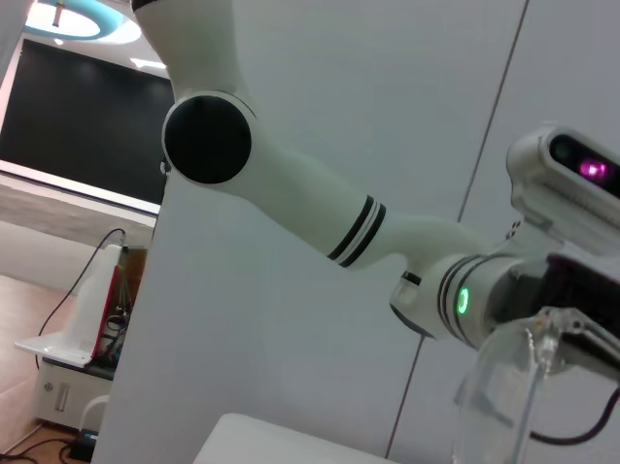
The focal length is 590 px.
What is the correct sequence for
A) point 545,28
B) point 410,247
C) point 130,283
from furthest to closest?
point 130,283, point 545,28, point 410,247

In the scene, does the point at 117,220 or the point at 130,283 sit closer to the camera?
the point at 130,283

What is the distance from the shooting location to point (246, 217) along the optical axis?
0.787 m

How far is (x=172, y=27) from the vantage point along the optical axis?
0.381 meters

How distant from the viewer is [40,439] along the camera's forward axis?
2096 millimetres

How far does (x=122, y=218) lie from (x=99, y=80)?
53.84 inches

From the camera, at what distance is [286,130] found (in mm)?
774

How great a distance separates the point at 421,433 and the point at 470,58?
1.612 feet

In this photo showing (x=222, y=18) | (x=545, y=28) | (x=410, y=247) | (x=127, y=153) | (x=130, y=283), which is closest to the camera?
(x=222, y=18)

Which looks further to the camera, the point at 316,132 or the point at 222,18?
the point at 316,132

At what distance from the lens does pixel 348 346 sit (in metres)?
0.782

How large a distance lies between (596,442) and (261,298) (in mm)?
473

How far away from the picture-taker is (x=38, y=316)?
3.385 m

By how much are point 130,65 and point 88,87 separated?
1.742 ft

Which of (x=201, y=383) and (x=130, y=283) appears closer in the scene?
(x=201, y=383)

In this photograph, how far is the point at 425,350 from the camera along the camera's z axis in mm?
775

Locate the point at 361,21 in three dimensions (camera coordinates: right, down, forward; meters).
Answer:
(0.067, -0.270, 0.758)

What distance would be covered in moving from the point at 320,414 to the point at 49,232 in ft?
18.829

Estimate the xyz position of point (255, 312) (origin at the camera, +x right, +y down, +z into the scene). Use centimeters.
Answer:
(-7.4, 10.8, 79.1)

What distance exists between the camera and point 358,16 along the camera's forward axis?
29.86 inches

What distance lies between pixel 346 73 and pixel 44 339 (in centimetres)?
197.3

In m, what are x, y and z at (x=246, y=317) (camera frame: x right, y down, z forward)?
(-0.086, 0.116, 0.792)

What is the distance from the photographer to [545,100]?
750mm
